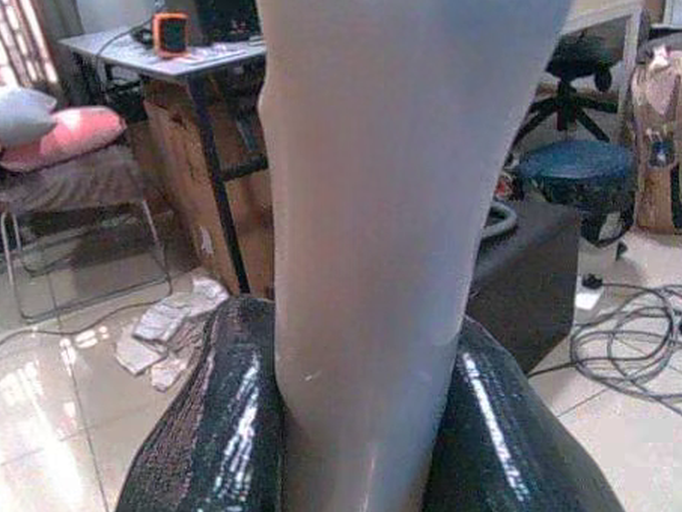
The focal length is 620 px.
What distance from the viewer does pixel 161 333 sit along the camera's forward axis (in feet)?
4.379

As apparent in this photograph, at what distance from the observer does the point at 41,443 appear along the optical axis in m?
1.177

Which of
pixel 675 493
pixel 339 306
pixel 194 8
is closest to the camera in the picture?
pixel 339 306

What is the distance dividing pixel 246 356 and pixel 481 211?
3.0 cm

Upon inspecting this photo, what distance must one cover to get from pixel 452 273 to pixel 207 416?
0.093 ft

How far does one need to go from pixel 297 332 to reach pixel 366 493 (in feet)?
0.078

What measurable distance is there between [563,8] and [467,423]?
47mm

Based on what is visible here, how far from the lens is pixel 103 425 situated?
3.959ft

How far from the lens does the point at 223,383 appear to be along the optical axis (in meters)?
0.066

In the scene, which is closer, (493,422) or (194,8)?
(493,422)

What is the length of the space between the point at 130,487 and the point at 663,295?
4.776 ft

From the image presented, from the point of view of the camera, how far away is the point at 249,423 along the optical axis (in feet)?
0.202

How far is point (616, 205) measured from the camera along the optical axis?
1338mm

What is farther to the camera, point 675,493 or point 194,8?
point 194,8

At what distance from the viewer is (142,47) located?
4.399ft

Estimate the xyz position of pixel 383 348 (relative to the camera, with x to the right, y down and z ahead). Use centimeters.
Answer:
(0.4, 0.9, 6.2)

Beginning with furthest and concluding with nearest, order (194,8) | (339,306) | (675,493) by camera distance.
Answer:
(194,8)
(675,493)
(339,306)

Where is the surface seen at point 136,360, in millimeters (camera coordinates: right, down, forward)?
(-468, 240, 1364)

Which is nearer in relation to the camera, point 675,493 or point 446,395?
point 446,395

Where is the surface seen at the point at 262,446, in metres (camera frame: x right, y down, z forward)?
(-0.008, 0.019, 0.061)

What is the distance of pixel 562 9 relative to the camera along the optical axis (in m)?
0.070

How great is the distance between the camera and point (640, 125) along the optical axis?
58.06 inches
